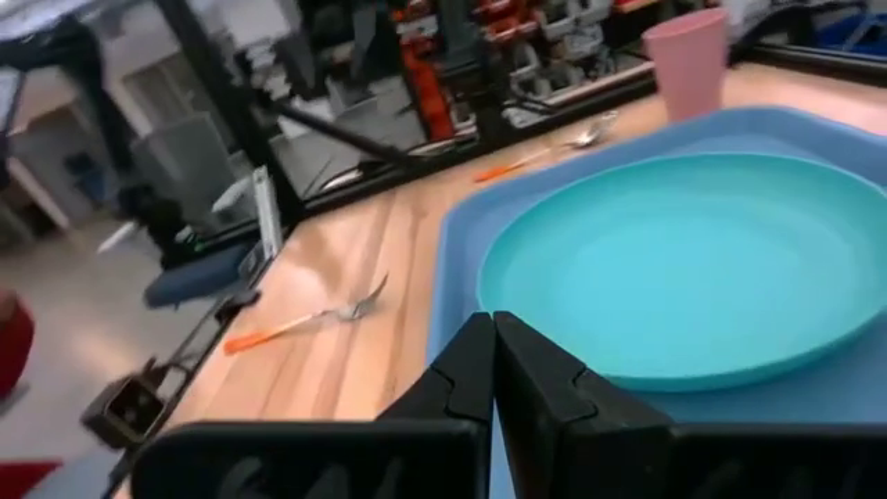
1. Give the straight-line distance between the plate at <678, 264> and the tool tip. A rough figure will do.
about 27 centimeters
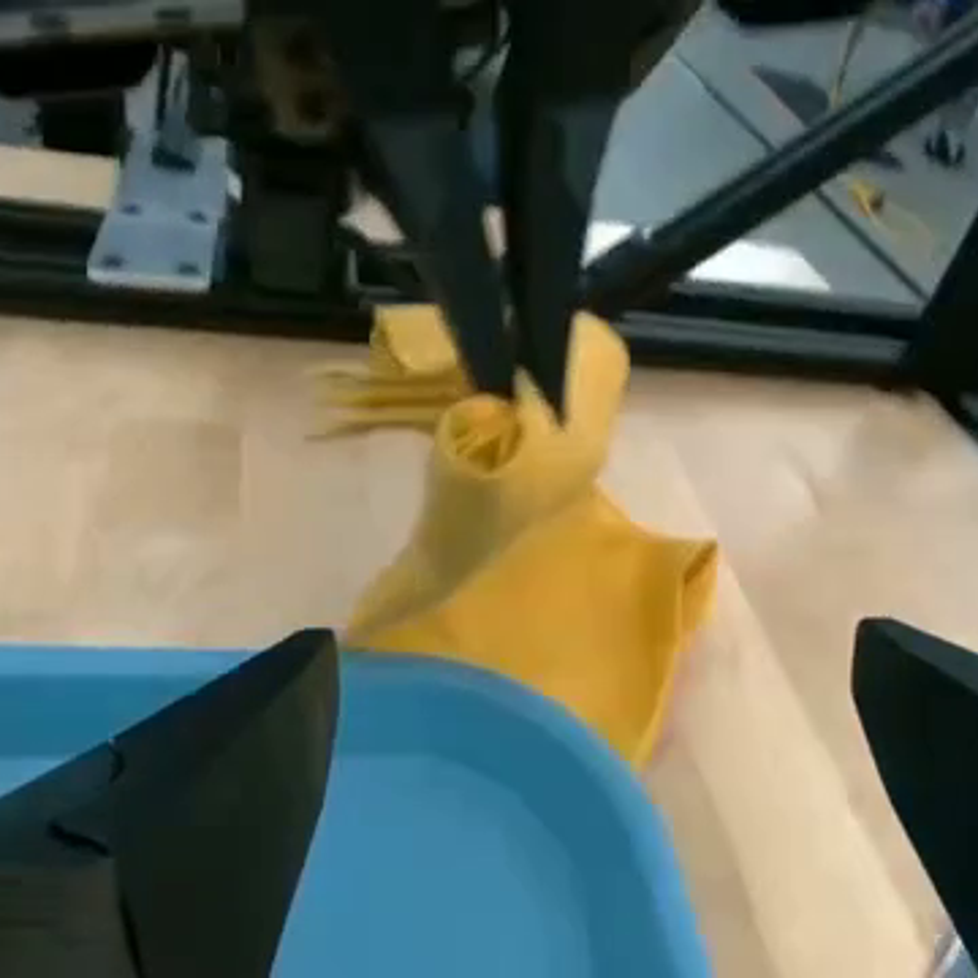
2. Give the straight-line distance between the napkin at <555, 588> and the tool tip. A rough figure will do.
about 18 centimeters
